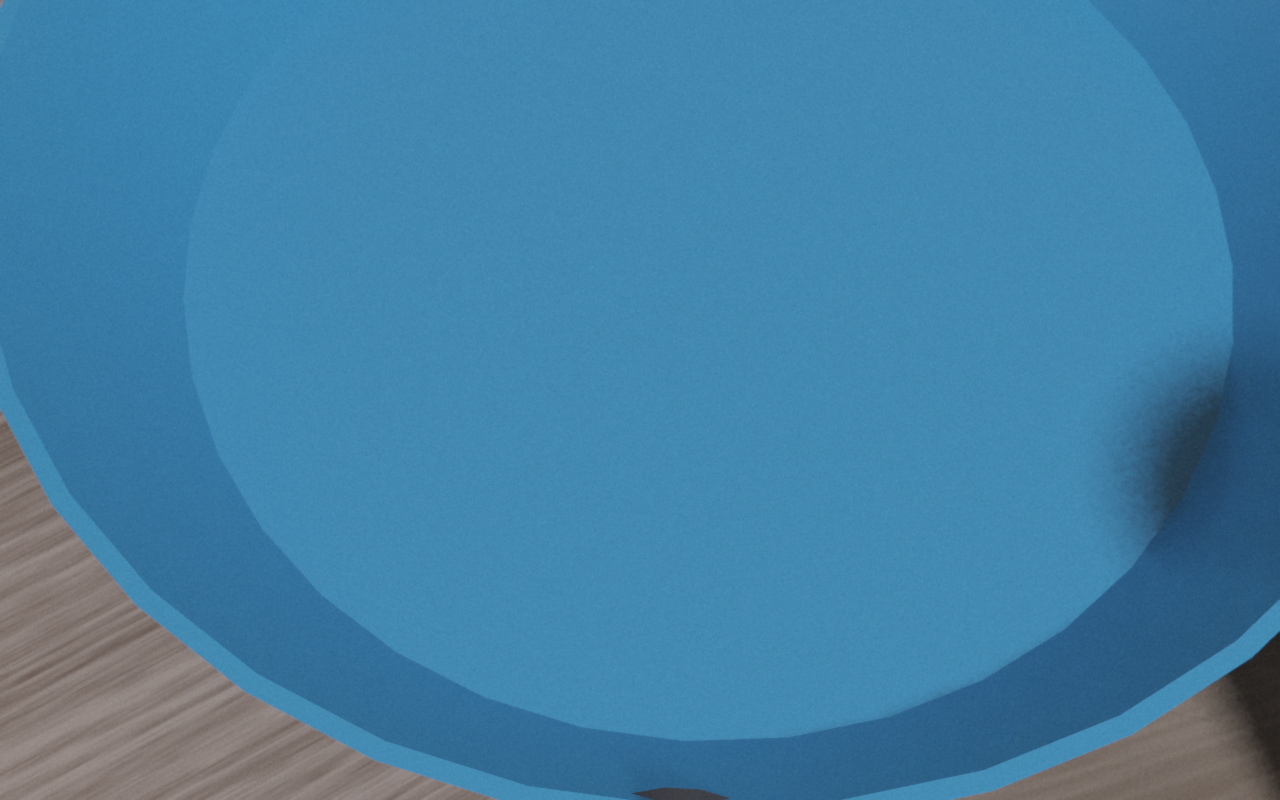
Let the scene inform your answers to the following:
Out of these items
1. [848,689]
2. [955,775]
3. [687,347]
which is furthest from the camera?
[687,347]

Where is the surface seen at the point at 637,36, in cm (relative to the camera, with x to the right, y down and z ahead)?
(0.0, -6.9, 38.1)

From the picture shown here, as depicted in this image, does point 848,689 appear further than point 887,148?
No

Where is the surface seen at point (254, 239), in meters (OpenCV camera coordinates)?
(-0.069, -0.029, 0.359)

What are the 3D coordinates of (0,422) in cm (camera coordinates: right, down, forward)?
(-11.1, 0.4, 34.7)

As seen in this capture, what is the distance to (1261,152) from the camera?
0.354 metres

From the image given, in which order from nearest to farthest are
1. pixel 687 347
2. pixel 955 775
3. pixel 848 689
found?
pixel 955 775 → pixel 848 689 → pixel 687 347

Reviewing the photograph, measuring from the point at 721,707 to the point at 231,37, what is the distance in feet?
0.514

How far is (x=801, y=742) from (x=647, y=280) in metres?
0.091

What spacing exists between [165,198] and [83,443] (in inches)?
2.71

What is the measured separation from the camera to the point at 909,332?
34.8 centimetres

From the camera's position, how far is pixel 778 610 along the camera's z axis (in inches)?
12.69

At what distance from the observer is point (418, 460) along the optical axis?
336 millimetres

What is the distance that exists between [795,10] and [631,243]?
0.204 ft

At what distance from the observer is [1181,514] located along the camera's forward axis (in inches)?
12.87

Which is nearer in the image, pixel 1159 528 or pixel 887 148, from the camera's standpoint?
pixel 1159 528

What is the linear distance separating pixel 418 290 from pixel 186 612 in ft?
0.300

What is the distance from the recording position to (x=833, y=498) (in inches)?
13.07

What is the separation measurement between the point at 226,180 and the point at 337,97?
0.027m

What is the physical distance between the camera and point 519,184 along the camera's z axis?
36.4 cm

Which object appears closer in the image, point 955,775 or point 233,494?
point 955,775

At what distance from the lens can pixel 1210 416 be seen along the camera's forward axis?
1.113 feet

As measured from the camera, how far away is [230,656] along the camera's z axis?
10.82 inches
